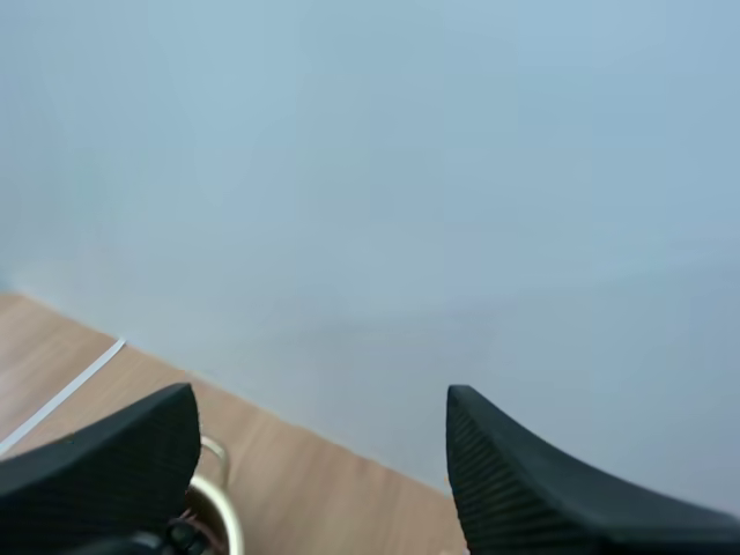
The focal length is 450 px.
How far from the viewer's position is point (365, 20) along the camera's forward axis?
28.7 centimetres

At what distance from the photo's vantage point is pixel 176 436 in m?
0.10

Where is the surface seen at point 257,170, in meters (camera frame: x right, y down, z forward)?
(-0.099, -0.095, 0.384)

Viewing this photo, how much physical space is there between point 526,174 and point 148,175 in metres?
0.35

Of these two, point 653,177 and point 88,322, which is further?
point 88,322

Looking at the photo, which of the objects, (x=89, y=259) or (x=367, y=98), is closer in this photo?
(x=367, y=98)

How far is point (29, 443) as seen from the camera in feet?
1.65

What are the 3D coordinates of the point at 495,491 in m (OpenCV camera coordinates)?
(0.022, 0.038, 0.080)

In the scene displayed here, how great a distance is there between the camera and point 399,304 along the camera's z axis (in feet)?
1.31

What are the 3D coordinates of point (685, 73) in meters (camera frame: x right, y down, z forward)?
(0.167, -0.112, 0.239)

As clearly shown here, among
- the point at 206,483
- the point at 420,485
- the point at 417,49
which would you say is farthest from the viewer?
the point at 420,485

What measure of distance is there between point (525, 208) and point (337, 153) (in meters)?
0.15

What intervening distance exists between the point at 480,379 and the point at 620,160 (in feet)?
0.72

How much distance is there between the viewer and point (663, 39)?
0.24 m

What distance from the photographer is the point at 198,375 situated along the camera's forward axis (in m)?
0.60

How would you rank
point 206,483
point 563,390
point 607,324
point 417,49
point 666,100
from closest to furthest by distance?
point 666,100 → point 417,49 → point 607,324 → point 563,390 → point 206,483

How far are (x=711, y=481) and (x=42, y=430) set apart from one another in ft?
2.23

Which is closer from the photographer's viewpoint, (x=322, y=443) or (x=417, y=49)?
(x=417, y=49)

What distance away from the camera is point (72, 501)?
0.07 meters

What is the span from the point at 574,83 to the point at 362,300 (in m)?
0.24

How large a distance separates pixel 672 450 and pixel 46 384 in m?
0.69

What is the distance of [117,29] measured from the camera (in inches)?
14.42

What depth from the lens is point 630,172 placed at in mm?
275
